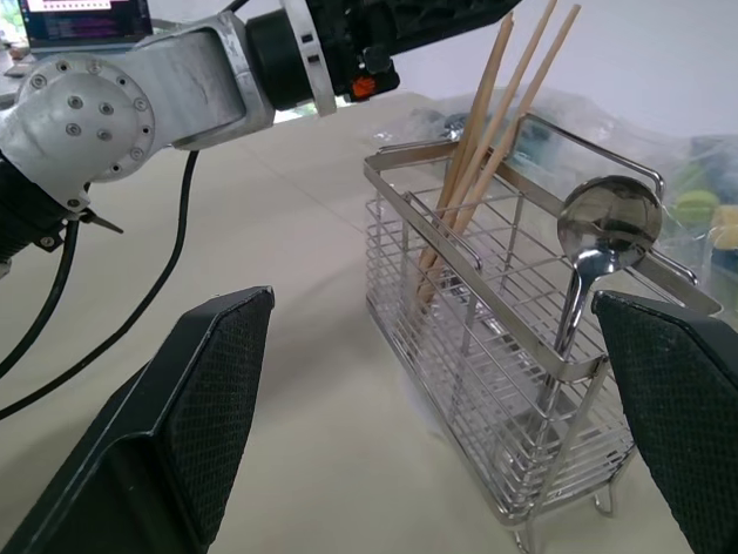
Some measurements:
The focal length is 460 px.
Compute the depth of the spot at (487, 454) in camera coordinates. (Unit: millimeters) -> 280 millimeters
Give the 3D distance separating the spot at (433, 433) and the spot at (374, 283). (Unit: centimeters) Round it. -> 13 centimeters
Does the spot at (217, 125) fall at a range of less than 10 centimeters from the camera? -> No
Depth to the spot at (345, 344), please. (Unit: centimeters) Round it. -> 37 centimeters
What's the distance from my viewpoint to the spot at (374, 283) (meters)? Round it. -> 0.38 meters
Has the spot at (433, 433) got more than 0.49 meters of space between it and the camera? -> No
